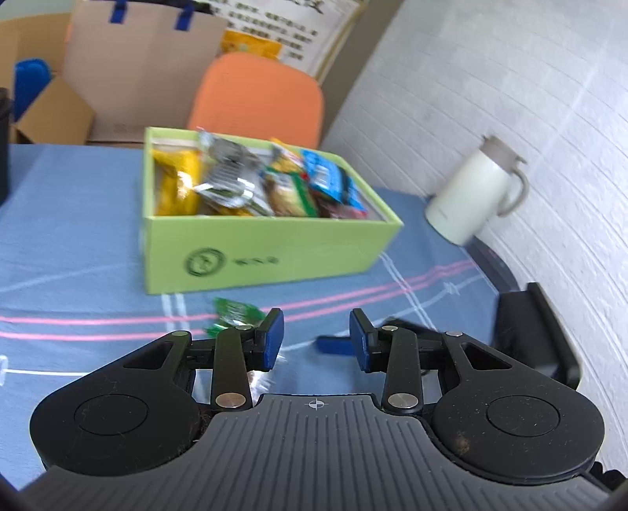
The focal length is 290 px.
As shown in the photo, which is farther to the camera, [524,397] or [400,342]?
[400,342]

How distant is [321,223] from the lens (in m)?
0.280

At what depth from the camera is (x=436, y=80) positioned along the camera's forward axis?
0.779m

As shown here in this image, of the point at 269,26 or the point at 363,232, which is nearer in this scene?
the point at 363,232

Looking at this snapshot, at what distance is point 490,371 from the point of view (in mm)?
65

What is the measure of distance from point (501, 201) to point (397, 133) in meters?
0.464

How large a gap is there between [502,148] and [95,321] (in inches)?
28.95

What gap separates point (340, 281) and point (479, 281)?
1.244 feet

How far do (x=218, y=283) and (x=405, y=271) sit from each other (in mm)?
303

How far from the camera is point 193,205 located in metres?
0.284

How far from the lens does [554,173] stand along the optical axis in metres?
0.517

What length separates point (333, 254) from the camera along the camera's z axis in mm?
332

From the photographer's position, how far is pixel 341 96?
1127 mm

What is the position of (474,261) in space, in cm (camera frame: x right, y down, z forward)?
(37.1, 3.4, 64.1)

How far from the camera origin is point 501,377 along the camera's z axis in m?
0.062

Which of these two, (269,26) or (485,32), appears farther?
(269,26)

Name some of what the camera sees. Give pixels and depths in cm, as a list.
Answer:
- green box (275, 252): 27.9 cm

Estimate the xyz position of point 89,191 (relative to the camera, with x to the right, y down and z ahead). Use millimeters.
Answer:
(-287, -69, 275)
